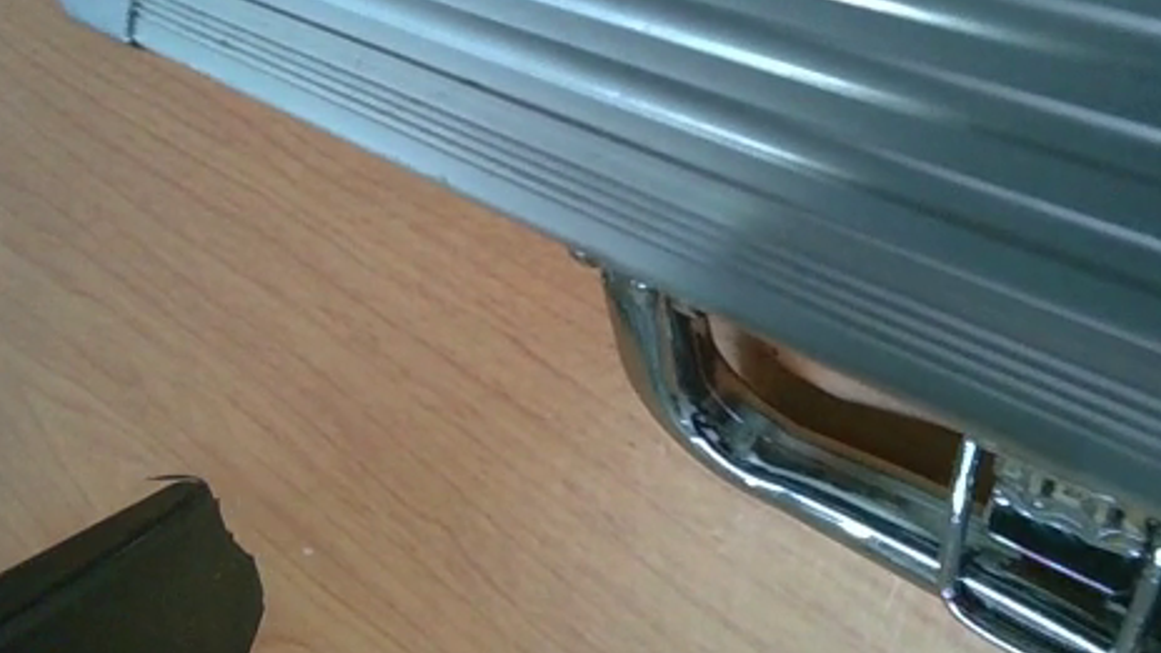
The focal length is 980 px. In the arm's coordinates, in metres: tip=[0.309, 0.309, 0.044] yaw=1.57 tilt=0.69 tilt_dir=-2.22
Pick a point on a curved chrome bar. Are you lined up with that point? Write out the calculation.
Curved chrome bar: at (932, 541)
Going straight down, the gripper lands at: (849, 452)
Offset right in the image ≈ 0.011 m
Offset up in the image ≈ -0.009 m
Image right, in the arm's axes = (cos(yaw), sin(yaw)) = (cos(1.57), sin(1.57)) = (0.001, 1.000)
Image up, in the arm's axes = (-sin(yaw), cos(yaw)) = (-1.000, 0.001)
Move = offset right × image right + offset up × image up = 0.011 × (0.001, 1.000) + (-0.009) × (-1.000, 0.001) = (0.009, 0.011) m
Goal = tip + move = (0.309, 0.309) + (0.009, 0.011) = (0.318, 0.320) m
Length of the move = √(0.009² + 0.011²) = 0.014 m
Lined up (within 0.02 m)? 0.014 < 0.02, so yes
